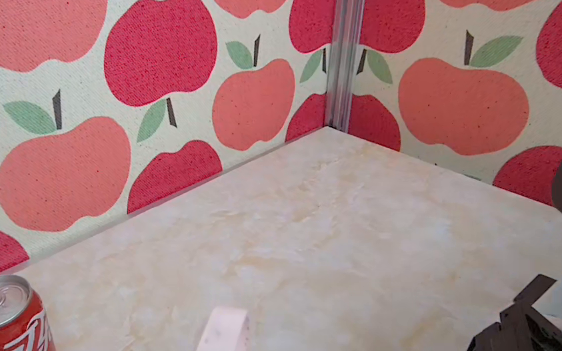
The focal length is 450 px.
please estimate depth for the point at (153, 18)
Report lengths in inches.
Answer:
22.6
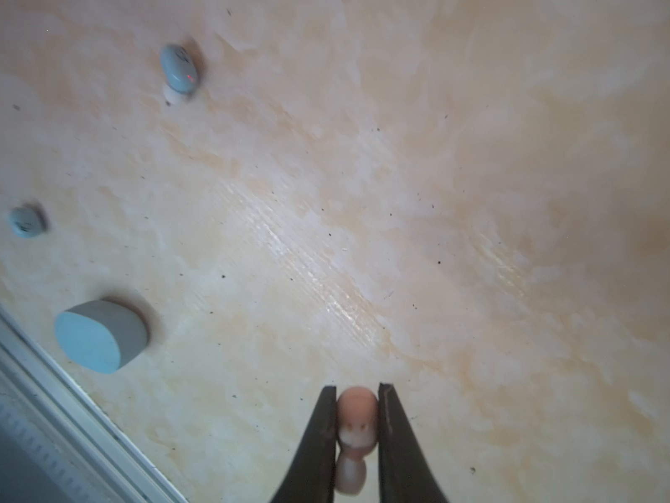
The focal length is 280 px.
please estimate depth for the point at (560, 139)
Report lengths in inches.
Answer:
4.4
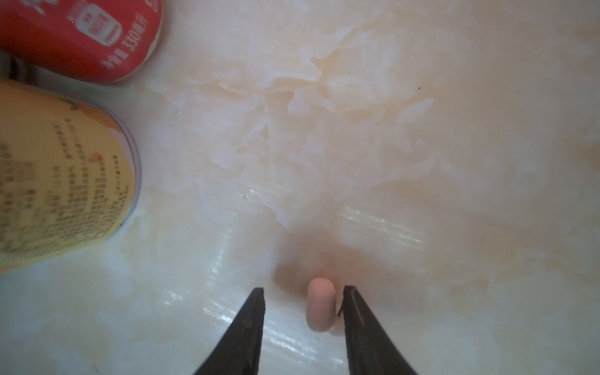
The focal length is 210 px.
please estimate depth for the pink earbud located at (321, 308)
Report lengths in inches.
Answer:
3.9
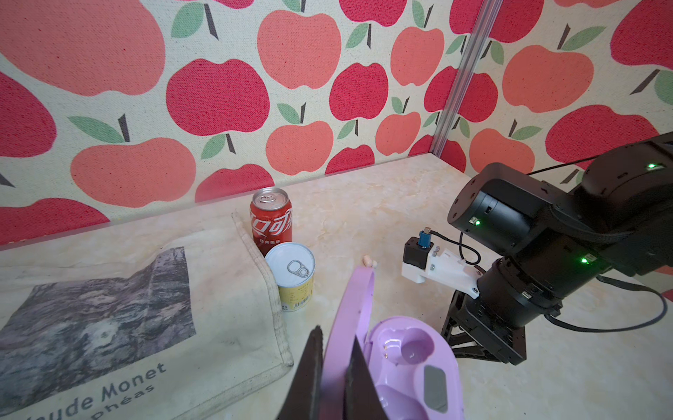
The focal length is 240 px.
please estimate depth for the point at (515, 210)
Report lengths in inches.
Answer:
8.0
